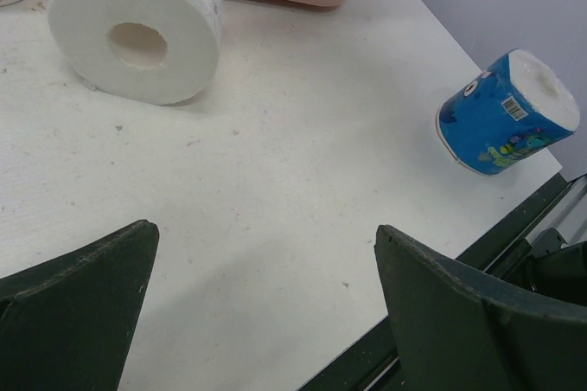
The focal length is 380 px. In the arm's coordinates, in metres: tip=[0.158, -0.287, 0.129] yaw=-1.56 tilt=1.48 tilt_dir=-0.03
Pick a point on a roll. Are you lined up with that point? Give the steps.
Roll: pixel (135, 23)
Spot straight below the gripper: (190, 307)
Error right in the picture ~ -0.078 m
Error up in the picture ~ 0.159 m
Picture right, in the arm's axes = (cos(yaw), sin(yaw)) = (cos(-1.56), sin(-1.56)) = (0.011, -1.000)
Picture up, in the arm's axes = (-sin(yaw), cos(yaw)) = (1.000, 0.011)
Move = error right * picture right + error up * picture up = -0.078 * (0.011, -1.000) + 0.159 * (1.000, 0.011) = (0.158, 0.080) m
Goal = tip + move = (0.158, -0.287) + (0.158, 0.080) = (0.316, -0.207) m
Distance to move = sqrt(0.158**2 + 0.080**2) = 0.177 m
Lined up (within 0.02 m)? 0.177 >= 0.02, so no
